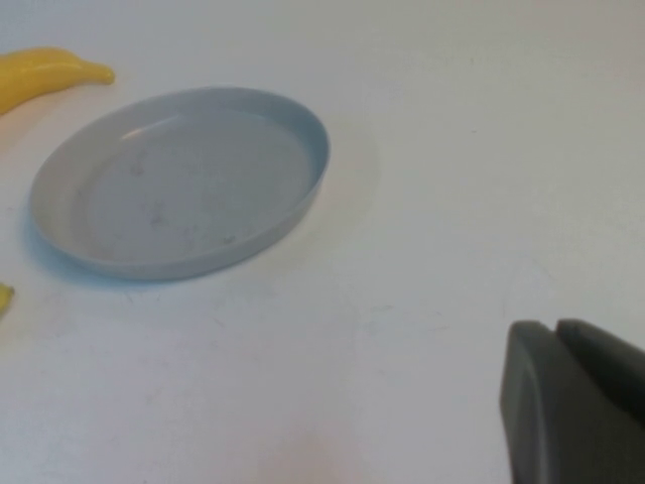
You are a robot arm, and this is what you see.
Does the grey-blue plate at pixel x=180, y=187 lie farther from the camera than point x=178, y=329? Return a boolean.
True

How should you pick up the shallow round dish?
Grip its rim and keep it level.

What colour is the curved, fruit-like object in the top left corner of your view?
It is yellow.

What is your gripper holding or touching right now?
Nothing visible.

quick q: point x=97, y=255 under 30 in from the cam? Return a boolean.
True

